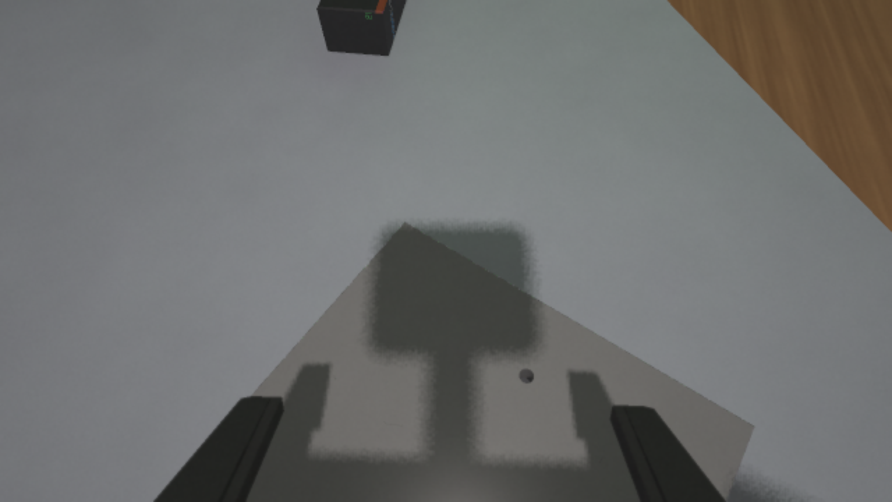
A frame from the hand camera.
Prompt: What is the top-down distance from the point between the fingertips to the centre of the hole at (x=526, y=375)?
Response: 3.1 cm

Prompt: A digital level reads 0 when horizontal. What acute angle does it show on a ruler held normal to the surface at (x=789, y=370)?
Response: 90°

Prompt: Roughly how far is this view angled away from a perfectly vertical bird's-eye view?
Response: 31°

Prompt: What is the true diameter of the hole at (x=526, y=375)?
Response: 0.5 cm

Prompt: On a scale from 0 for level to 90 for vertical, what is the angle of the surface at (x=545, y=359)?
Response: 0°

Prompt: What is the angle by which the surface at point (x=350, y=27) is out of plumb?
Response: 0°

